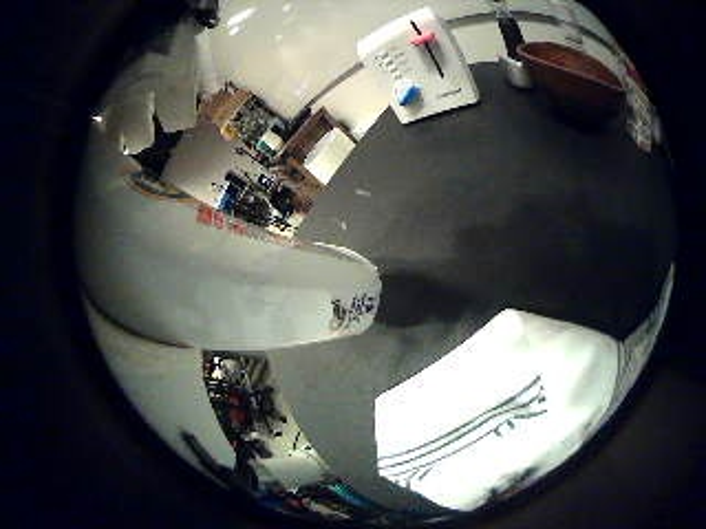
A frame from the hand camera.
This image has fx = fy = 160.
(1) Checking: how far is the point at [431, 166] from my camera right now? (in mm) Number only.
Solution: 219
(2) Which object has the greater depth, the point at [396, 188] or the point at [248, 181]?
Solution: point at [248, 181]
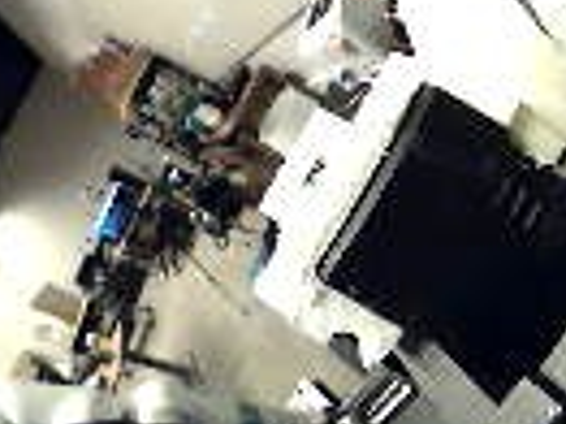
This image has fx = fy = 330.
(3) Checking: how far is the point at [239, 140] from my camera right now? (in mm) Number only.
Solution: 1600
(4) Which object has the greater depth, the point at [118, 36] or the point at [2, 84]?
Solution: point at [2, 84]
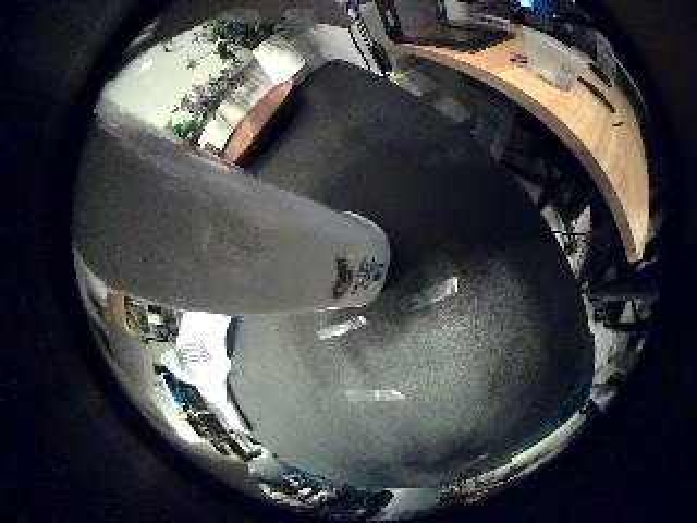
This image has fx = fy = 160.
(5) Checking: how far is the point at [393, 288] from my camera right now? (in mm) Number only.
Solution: 111
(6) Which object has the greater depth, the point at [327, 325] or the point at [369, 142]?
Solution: point at [369, 142]
